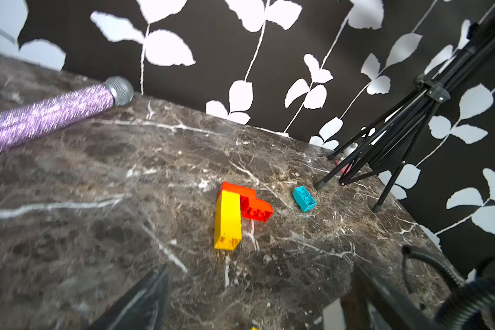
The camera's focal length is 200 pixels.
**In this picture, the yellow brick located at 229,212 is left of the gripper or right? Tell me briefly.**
My answer: left.

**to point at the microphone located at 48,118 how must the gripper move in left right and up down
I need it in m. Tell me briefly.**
0.296 meters left and 0.013 meters up, roughly.

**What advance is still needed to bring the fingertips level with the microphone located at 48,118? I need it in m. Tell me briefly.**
Approximately 0.209 meters.

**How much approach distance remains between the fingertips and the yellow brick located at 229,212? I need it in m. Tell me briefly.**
Around 0.172 meters forward.

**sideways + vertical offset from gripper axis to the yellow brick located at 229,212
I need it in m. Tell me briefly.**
Shift 0.044 meters left and 0.113 meters down.

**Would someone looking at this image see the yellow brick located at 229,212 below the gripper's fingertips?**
No.

